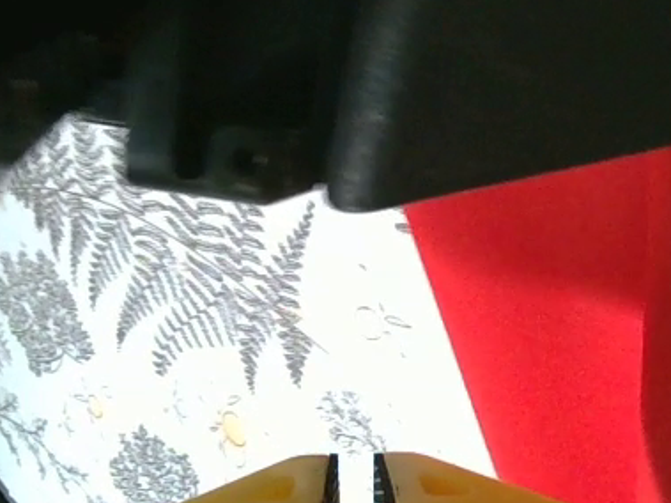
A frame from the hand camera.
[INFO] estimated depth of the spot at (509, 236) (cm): 12.9
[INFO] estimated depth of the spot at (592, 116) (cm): 6.5
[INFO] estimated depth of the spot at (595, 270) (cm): 11.9
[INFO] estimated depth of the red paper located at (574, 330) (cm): 12.4
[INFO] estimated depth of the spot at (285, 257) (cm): 17.2
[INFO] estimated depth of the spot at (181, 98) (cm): 6.4
